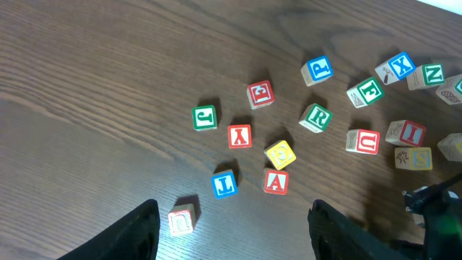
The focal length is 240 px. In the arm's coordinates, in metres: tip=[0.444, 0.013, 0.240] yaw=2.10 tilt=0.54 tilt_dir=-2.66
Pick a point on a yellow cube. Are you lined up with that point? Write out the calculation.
Yellow cube: at (279, 154)
Going straight down, the gripper lands at: (226, 166)
Gap right in the image: about 0.069 m
Gap up in the image: about 0.020 m
Image right, in the arm's axes = (cos(yaw), sin(yaw)) = (cos(2.10), sin(2.10)) = (-0.505, 0.863)
Image up, in the arm's axes = (-sin(yaw), cos(yaw)) = (-0.863, -0.505)
Move = gap right * image right + gap up * image up = 0.069 * (-0.505, 0.863) + 0.020 * (-0.863, -0.505) = (-0.052, 0.049) m
New position = tip + move = (0.444, 0.013) + (-0.052, 0.049) = (0.392, 0.062) m
Length of the move = sqrt((-0.052)^2 + 0.049^2) = 0.071 m
Lined up (within 0.02 m)? 0.071 >= 0.02, so no
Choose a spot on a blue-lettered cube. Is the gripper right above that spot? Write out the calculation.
Blue-lettered cube: at (224, 180)
Going straight down, the gripper lands at: (226, 166)
Gap right in the image: about -0.004 m
Gap up in the image: about -0.016 m
Image right, in the arm's axes = (cos(yaw), sin(yaw)) = (cos(2.10), sin(2.10)) = (-0.505, 0.863)
Image up, in the arm's axes = (-sin(yaw), cos(yaw)) = (-0.863, -0.505)
Move = gap right * image right + gap up * image up = -0.004 * (-0.505, 0.863) + (-0.016) * (-0.863, -0.505) = (0.016, 0.005) m
New position = tip + move = (0.444, 0.013) + (0.016, 0.005) = (0.460, 0.018) m
Length of the move = sqrt(0.016^2 + 0.005^2) = 0.017 m
Lined up (within 0.02 m)? 0.017 < 0.02, so yes
